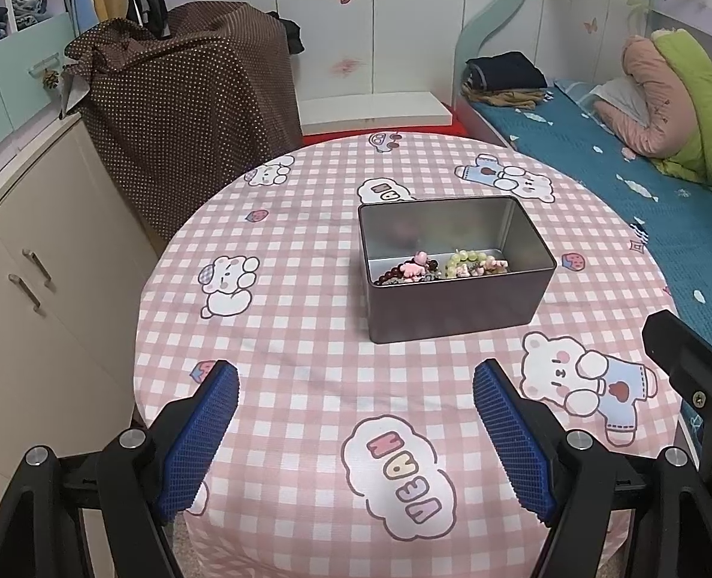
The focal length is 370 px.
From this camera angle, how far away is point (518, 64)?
4.045 feet

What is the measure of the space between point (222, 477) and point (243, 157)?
32.36 inches

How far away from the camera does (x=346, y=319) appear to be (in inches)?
12.30

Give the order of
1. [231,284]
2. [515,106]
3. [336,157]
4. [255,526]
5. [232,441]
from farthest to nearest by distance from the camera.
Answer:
[515,106]
[336,157]
[231,284]
[232,441]
[255,526]

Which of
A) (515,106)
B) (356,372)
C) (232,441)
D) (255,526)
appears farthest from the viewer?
(515,106)

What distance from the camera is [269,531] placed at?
197 mm

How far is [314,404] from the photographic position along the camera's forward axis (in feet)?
0.856

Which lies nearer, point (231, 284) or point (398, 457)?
point (398, 457)

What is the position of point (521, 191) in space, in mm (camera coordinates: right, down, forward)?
(210, -121, 426)

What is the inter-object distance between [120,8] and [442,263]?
1.247m

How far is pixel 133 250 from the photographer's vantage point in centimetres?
99.3

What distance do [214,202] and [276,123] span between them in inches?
26.92

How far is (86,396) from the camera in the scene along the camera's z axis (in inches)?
26.63

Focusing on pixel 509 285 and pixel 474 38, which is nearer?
pixel 509 285

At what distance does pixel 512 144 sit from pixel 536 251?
40.87 inches

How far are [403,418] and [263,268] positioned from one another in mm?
200

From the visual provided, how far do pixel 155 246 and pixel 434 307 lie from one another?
1.143 meters

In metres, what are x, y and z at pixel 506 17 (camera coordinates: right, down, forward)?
(0.670, -1.195, 1.210)

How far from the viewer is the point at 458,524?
195 millimetres

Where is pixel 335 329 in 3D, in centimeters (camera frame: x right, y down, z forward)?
(-1.7, 3.3, 30.7)

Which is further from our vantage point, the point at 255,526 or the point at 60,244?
the point at 60,244

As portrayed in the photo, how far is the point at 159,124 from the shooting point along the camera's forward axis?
0.784m

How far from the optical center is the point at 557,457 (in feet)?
0.227
